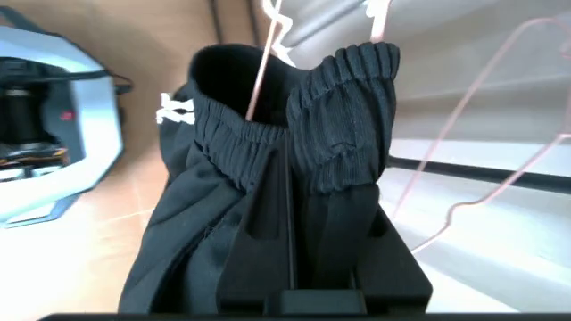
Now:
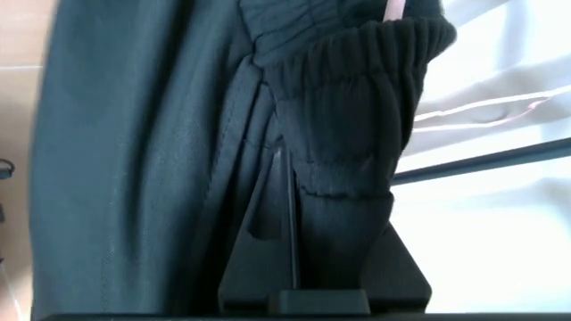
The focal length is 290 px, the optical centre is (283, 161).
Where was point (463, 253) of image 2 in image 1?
[492, 245]
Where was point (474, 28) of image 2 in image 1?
out of view
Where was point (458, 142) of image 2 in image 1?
[518, 141]
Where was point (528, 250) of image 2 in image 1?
[556, 263]
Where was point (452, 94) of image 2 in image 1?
[531, 89]
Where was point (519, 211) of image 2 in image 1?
[560, 226]
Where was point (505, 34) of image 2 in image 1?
out of view
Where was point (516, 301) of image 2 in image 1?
[527, 302]
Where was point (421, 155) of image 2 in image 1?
[478, 144]
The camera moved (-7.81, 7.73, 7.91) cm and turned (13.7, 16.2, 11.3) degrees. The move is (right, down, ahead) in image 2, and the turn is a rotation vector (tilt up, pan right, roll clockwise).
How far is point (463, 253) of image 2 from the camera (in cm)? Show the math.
Match in image 1: (492, 245)
Lens distortion: small
Corrected for the turn = (492, 245) rotated by (-13.7, -16.2, -11.3) degrees = (414, 273)
Disparity in x = 414 − 463 = -49 px
Pixels from centre = 414 − 283 = 131 px
Depth = (focal length × move right − pixels from centre × move ahead) / disparity = (290 × (-7.81) − 131 × 7.91) / (-49) = (-2264.9 − 1036.21) / (-49) = -3301.11 / (-49) = 67.4 cm
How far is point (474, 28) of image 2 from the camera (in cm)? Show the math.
Match in image 1: out of view, so can't triangulate
Depth by eye ≈ 53.6 cm
